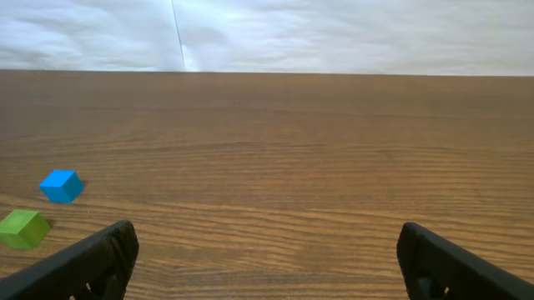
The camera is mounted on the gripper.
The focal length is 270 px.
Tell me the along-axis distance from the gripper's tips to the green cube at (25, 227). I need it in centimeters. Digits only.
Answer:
11.1
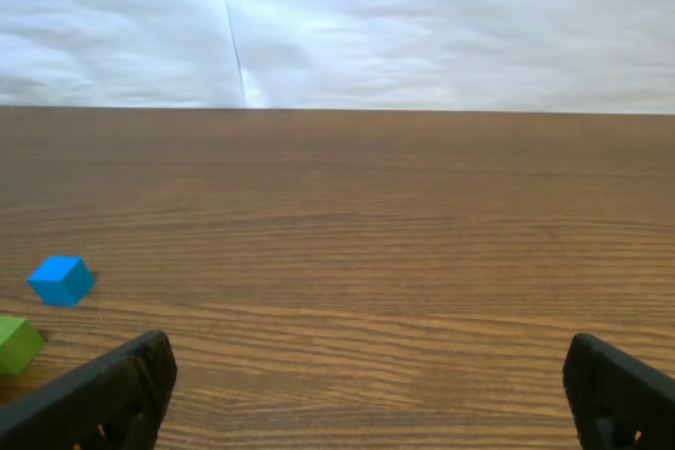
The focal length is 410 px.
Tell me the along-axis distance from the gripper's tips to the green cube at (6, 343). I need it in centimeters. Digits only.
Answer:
11.1
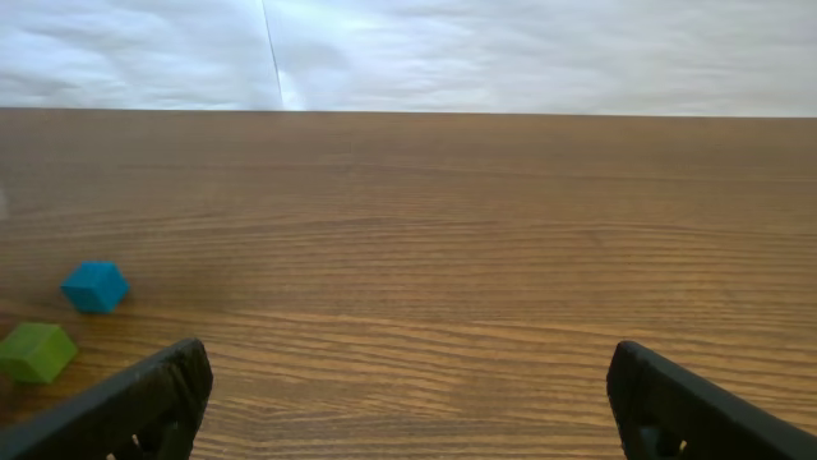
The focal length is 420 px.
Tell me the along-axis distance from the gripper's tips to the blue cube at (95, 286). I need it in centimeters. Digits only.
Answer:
16.8
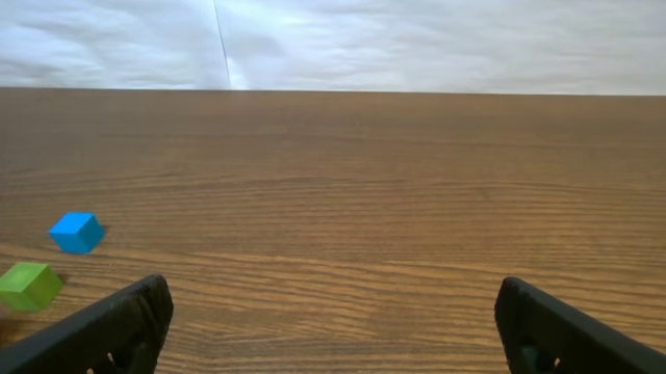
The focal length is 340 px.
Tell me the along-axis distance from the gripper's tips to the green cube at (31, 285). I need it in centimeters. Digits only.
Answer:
11.1
